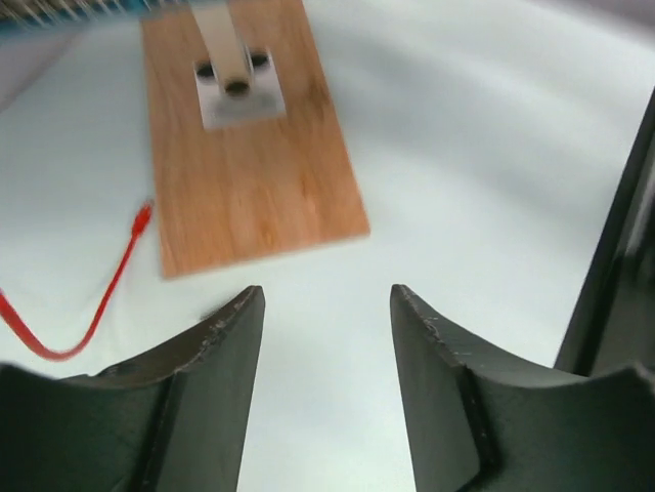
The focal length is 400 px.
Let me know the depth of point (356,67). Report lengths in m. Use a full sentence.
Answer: The depth of point (356,67) is 0.512 metres.
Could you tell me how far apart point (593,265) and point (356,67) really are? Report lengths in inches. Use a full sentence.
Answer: The actual distance between point (593,265) and point (356,67) is close to 14.3 inches.
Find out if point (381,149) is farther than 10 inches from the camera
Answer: yep
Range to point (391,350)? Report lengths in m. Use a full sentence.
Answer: From the lens, point (391,350) is about 0.392 metres away.
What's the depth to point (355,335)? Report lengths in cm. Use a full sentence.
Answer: From where the picture was taken, point (355,335) is about 39.6 centimetres away.
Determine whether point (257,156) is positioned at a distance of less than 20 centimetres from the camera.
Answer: nope
